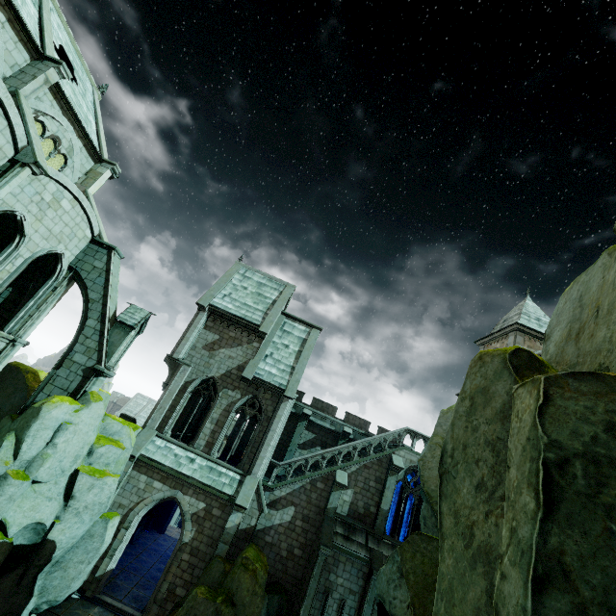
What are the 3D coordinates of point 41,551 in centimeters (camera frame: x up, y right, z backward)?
(-968, -1061, -1227)

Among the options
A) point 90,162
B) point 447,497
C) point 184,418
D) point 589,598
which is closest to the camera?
point 589,598

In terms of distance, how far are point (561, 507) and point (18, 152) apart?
18158mm

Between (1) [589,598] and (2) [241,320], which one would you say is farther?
(2) [241,320]

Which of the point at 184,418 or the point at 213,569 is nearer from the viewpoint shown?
the point at 213,569

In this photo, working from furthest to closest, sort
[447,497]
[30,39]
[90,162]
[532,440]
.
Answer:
1. [90,162]
2. [30,39]
3. [447,497]
4. [532,440]

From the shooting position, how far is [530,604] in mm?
2367

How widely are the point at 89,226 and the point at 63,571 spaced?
16.1m

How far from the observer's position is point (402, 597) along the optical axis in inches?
230

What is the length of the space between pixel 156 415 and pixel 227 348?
585cm

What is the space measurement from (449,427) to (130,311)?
1659 centimetres

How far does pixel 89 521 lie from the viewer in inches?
537

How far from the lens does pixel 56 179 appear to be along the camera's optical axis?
13.9 meters

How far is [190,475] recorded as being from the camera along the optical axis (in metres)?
17.4

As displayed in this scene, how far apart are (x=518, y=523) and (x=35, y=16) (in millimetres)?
25374

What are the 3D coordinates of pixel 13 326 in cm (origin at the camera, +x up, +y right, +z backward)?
(-91, -1427, -1495)

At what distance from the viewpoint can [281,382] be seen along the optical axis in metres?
20.7

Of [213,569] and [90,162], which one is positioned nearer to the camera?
[213,569]

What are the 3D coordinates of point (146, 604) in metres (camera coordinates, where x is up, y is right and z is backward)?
(-15.55, -8.44, -16.12)

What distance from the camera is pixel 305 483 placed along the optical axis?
19406mm

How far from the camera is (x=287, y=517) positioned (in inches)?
731

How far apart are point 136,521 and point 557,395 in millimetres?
20759

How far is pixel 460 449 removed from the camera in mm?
4637
